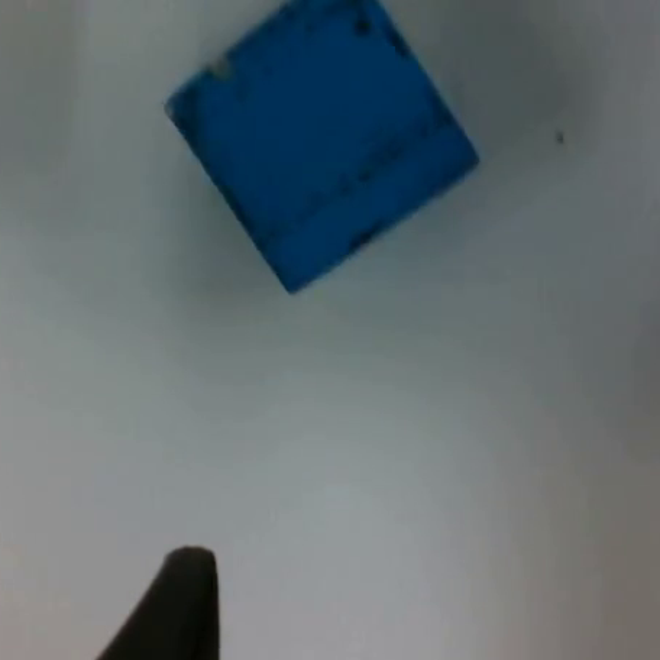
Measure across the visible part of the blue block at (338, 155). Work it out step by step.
True span ≈ 4.9 cm
Edge pixels: (254, 31), (387, 226)
Apparent span = √((387 - 254)² + (226 - 31)²) = 236 px
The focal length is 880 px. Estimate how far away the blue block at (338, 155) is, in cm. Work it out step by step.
Depth = focal length × true span / apparent span = 880 × 4.9 / 236 = 18.3 cm
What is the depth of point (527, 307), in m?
0.233
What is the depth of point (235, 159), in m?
0.189
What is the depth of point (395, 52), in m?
0.182
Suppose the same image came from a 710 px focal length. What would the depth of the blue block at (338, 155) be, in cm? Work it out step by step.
Depth = focal length × true span / apparent span = 710 × 4.9 / 236 = 14.7 cm
